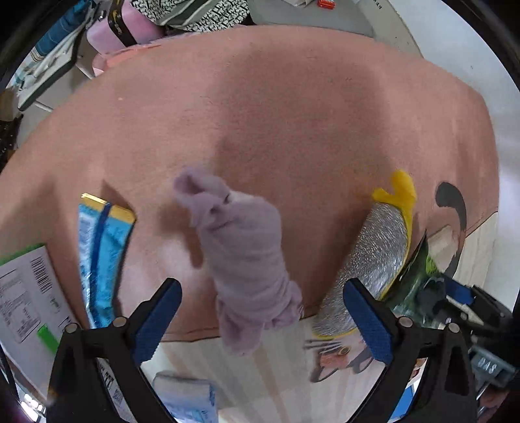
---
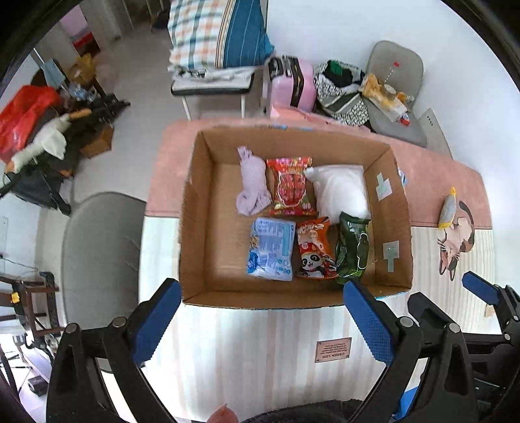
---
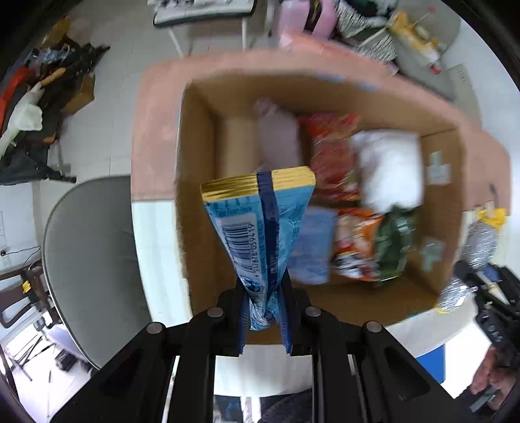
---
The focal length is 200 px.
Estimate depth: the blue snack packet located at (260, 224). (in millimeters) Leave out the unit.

61

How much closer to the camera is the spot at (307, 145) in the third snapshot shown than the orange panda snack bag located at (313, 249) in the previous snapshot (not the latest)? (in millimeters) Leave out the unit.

72

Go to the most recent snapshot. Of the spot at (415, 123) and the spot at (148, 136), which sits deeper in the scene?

spot at (148, 136)

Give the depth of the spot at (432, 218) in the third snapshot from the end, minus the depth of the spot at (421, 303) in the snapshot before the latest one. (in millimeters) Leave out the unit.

35

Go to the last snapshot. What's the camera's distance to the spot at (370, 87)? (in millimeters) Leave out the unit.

130

